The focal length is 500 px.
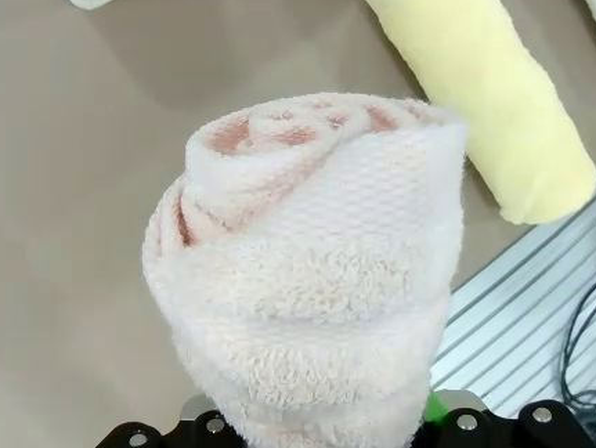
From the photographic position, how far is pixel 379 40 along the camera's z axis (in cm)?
33.7

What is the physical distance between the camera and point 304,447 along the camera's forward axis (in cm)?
10.1

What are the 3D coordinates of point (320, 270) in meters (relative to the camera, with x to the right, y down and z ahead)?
(0.004, 0.008, 0.085)

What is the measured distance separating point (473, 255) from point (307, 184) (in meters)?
0.323

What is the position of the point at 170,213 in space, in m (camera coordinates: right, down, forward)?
(-0.025, -0.002, 0.097)

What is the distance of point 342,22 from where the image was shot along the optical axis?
0.331 m

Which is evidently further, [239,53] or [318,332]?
[239,53]

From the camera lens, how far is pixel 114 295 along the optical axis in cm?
33.3

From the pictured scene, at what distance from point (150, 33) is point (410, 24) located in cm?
17.0

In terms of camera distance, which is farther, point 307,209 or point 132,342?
point 132,342

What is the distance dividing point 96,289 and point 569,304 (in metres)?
0.549

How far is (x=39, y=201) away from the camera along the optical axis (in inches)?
12.38

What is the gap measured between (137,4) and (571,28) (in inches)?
13.67

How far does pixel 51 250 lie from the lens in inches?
12.64

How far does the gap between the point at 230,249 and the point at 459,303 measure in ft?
1.657

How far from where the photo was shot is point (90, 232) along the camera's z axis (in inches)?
12.76

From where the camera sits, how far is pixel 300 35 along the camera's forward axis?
12.90 inches

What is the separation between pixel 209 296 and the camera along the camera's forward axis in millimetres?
91

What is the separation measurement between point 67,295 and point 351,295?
0.298m

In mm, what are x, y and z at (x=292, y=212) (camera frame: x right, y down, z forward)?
(-1, -2, 85)

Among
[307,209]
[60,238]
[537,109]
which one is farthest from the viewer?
[60,238]

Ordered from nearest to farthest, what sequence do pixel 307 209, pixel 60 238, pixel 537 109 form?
pixel 307 209 → pixel 537 109 → pixel 60 238

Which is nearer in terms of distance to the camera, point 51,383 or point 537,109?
point 537,109
